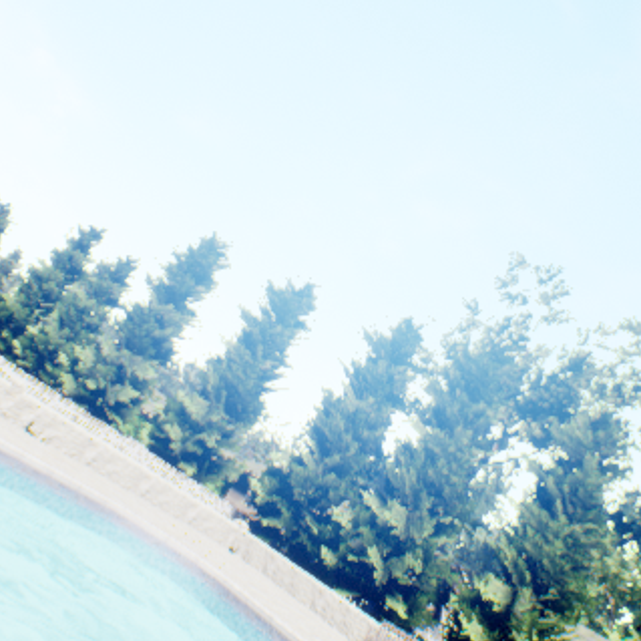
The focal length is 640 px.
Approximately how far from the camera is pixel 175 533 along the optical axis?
63.2ft

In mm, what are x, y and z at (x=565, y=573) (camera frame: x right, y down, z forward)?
(8025, 7903, 22103)

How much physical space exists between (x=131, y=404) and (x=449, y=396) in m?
18.6

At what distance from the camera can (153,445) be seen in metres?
32.1

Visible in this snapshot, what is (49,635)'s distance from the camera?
49.8 ft

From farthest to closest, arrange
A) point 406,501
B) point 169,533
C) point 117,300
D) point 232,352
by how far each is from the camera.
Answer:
point 117,300
point 232,352
point 406,501
point 169,533

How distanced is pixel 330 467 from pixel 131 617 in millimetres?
13618

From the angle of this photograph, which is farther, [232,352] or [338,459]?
[232,352]

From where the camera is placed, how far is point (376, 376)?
2970 centimetres

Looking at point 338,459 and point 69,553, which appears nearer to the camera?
point 69,553

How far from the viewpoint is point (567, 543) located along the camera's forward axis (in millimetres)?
21915

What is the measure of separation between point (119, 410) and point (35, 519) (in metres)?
24.8

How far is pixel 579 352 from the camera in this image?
1453 inches

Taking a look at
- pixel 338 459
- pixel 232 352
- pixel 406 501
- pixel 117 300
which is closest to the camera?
pixel 406 501

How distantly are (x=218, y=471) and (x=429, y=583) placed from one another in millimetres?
11587

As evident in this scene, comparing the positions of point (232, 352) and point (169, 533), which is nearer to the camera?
point (169, 533)

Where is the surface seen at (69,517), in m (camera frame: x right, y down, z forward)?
(-5.54, 4.17, 15.96)

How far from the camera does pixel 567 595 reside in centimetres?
2223

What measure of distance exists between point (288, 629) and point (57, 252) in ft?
137

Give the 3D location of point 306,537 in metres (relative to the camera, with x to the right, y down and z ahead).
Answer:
(-0.41, 8.35, 28.07)

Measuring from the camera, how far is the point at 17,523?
49.7ft

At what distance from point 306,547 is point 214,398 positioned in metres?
7.95

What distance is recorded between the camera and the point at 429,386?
87.7 feet
